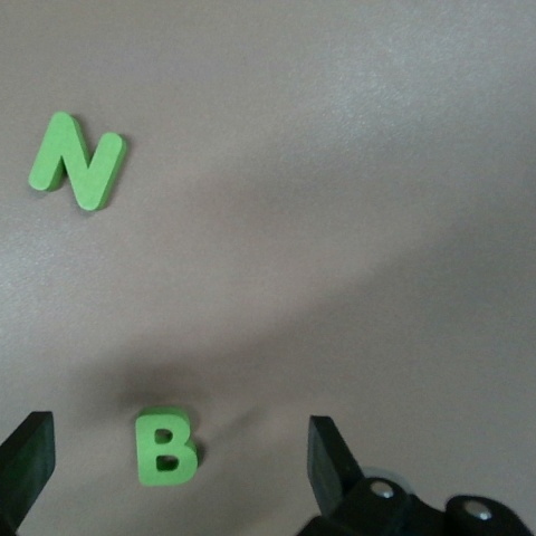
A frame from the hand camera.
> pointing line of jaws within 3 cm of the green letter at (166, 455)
yes
